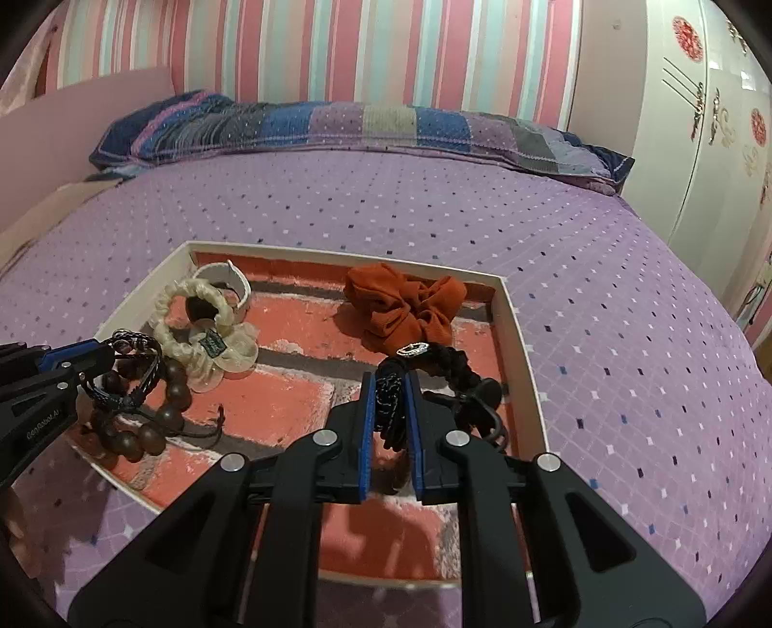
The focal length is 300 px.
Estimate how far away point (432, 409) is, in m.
0.09
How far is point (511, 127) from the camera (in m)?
0.83
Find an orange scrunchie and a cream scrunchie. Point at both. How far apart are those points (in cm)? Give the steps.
Orange scrunchie: at (406, 310), depth ≈ 21.9 cm
Cream scrunchie: at (205, 371), depth ≈ 17.9 cm
Offset across the image ≈ 14.8 cm
Depth offset = 21.9 - 17.9 = 4.0 cm
Total distance = sqrt(offset across the image^2 + depth offset^2) = sqrt(14.8^2 + 4.0^2) = 15.3 cm
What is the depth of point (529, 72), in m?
1.01
